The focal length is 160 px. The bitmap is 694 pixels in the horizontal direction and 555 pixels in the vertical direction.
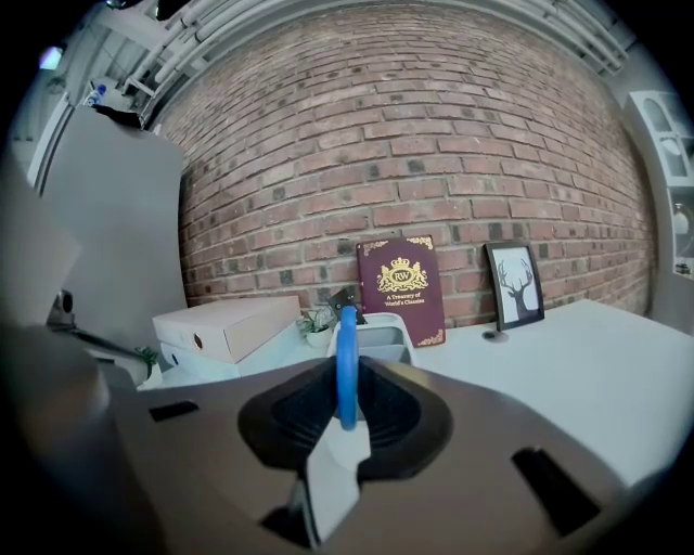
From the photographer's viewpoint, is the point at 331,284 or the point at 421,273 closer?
the point at 421,273

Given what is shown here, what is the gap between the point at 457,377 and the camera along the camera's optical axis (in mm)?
204

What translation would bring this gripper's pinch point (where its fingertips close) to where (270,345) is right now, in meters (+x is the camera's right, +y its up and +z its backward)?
(-0.145, -0.080, -0.180)

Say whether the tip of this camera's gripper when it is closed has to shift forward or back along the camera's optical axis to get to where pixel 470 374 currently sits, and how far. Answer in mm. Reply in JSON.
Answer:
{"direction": "forward", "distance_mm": 95}

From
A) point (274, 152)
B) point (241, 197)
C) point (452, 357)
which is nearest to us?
point (452, 357)

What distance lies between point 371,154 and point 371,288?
33.4 cm

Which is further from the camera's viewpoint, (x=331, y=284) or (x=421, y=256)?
(x=331, y=284)

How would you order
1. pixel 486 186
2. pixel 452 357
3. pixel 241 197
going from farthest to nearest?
pixel 241 197, pixel 486 186, pixel 452 357

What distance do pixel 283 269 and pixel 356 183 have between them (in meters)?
0.296

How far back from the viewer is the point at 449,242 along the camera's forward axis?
35.1cm

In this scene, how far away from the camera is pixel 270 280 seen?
44.8 centimetres

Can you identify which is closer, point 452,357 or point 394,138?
point 452,357

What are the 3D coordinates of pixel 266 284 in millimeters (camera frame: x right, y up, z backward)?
(-244, -24, -453)

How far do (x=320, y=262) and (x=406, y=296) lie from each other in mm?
225

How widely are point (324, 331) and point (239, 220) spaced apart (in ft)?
1.408

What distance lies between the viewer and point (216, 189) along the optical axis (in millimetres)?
455

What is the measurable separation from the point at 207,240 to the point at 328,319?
1.769ft

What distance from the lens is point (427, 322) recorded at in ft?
0.972

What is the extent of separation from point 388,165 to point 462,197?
0.648 ft

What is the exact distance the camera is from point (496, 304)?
301 millimetres

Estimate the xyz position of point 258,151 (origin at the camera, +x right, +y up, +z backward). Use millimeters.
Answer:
(-289, 400, -409)

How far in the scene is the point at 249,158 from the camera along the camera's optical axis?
41.7cm

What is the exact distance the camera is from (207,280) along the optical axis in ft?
1.657

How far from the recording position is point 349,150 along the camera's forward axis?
0.364 m

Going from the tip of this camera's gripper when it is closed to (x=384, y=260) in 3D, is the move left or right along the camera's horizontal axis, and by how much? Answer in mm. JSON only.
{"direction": "right", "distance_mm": 78}

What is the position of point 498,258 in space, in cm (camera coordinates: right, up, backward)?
(35.4, 4.3, -31.1)

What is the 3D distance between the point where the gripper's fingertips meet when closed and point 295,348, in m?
0.306
